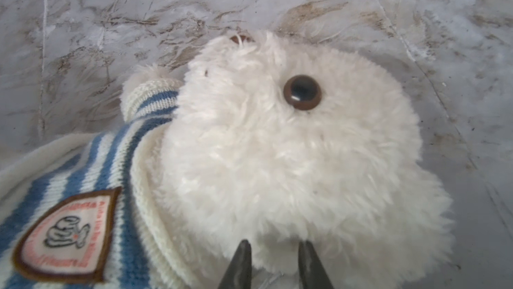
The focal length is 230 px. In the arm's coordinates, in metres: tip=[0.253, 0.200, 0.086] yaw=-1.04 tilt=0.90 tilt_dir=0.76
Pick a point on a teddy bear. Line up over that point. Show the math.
Teddy bear: at (269, 151)
Going straight down, the gripper lands at: (272, 252)
Gap right in the image ≈ 0.005 m
Gap up in the image ≈ 0.034 m
Image right, in the arm's axes = (cos(yaw), sin(yaw)) = (cos(-1.04), sin(-1.04)) = (0.506, -0.862)
Image up, in the arm's axes = (-sin(yaw), cos(yaw)) = (0.862, 0.506)
Move = gap right × image right + gap up × image up = 0.005 × (0.506, -0.862) + 0.034 × (0.862, 0.506) = (0.032, 0.013) m
New position = tip + move = (0.253, 0.200) + (0.032, 0.013) = (0.285, 0.213) m
Length of the move = √(0.032² + 0.013²) = 0.035 m
Lined up to begin with (within 0.02 m)? 0.035 ≥ 0.02, so no
